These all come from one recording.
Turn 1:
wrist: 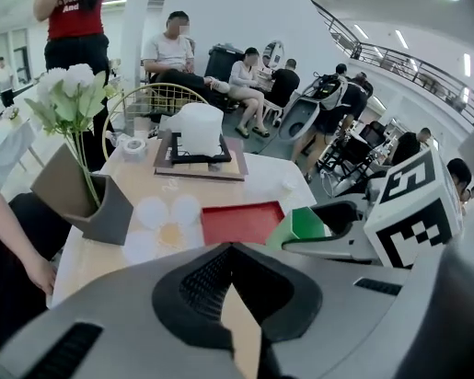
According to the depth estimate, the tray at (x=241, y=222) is 29.9 centimeters from the camera.
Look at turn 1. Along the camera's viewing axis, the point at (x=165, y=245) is 22.6 centimeters out.
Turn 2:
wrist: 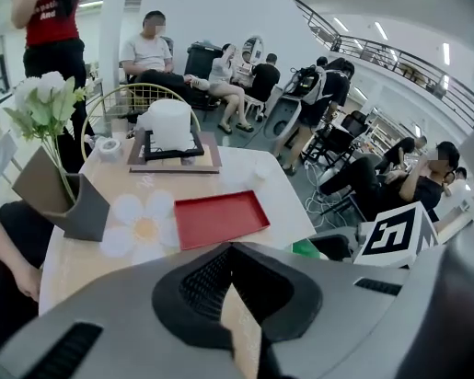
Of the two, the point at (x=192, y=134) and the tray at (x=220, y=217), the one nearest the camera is the tray at (x=220, y=217).
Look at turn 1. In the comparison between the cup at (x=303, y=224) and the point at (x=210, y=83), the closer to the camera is the cup at (x=303, y=224).
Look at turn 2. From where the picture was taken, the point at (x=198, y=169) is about 34.7 centimeters away.
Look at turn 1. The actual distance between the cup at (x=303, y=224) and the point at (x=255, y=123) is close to 190.1 centimeters.
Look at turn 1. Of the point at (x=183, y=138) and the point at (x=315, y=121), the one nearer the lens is the point at (x=183, y=138).
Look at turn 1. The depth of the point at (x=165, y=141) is 32.7 centimeters.
